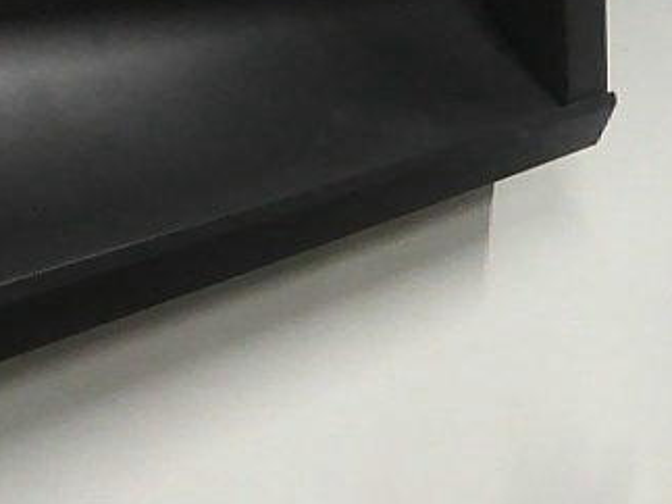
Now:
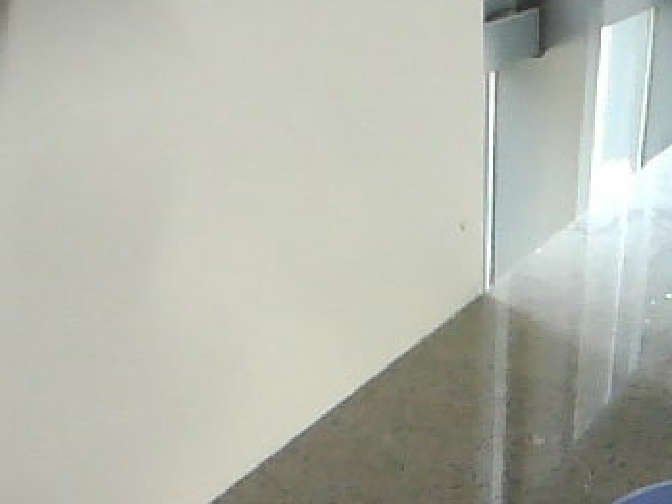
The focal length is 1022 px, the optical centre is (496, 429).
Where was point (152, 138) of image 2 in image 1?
[567, 309]
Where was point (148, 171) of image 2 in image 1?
[563, 333]
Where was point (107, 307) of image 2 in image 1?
[536, 435]
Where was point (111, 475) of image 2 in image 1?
out of view
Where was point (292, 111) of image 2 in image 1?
[658, 271]
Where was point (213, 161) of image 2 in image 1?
[604, 318]
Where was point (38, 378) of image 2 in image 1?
[495, 490]
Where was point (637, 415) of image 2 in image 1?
out of view
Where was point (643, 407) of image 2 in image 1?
out of view
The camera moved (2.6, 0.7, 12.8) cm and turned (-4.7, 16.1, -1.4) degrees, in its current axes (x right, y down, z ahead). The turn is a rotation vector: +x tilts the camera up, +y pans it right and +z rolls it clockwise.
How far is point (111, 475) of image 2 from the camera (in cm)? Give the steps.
Same point in image 1: out of view, so can't triangulate
Depth by eye ≈ 46.6 cm
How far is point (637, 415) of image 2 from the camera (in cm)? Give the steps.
Same point in image 1: out of view, so can't triangulate
Depth by eye ≈ 64.4 cm
